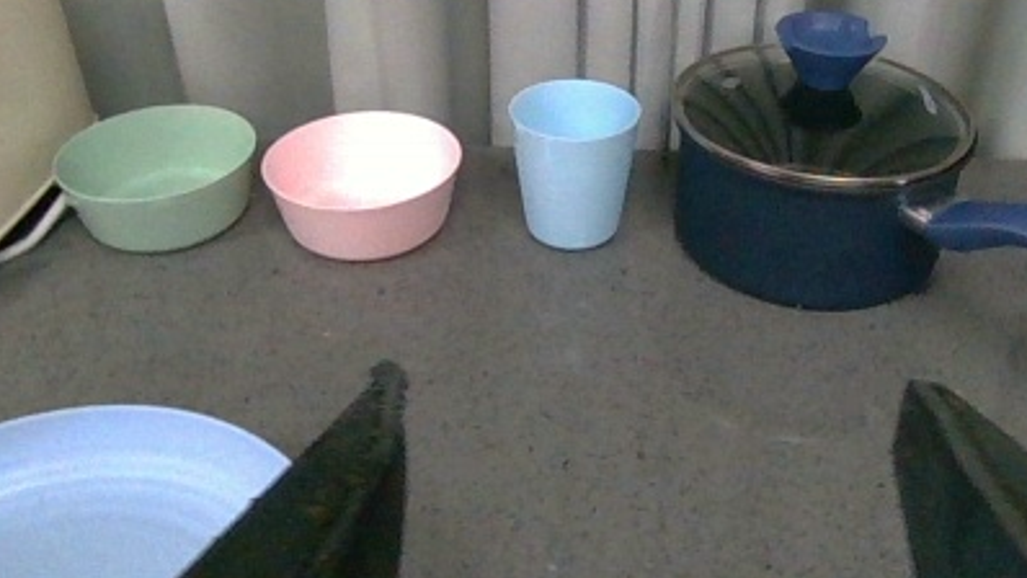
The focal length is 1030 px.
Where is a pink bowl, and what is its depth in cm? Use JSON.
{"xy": [362, 181], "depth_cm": 66.2}
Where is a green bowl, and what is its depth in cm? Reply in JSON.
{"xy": [145, 166], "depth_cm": 66.0}
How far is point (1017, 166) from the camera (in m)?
0.71
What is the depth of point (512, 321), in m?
0.56
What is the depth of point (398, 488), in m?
0.10
